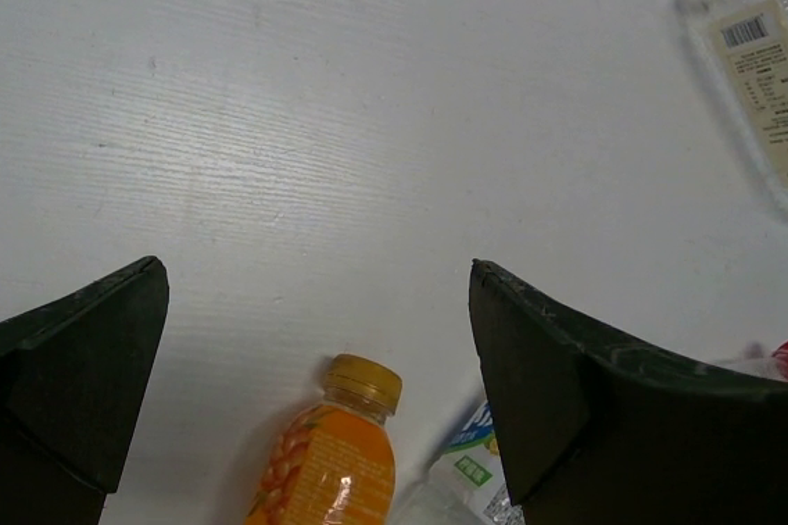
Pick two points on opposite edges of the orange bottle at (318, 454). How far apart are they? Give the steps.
True size ~ 5.8 cm
Endpoints: (278, 439), (393, 483)
Size in pixels = sqrt((393 - 278)**2 + (483 - 439)**2) = 123 px
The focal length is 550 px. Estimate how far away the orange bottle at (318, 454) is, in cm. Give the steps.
Distance from the camera = focal length * true size / size in pixels = 550 * 5.8 / 123 = 25.9 cm
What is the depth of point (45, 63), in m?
0.275
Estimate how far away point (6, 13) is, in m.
0.271
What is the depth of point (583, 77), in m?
0.370
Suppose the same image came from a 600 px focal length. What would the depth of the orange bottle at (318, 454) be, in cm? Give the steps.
Distance from the camera = focal length * true size / size in pixels = 600 * 5.8 / 123 = 28.3 cm
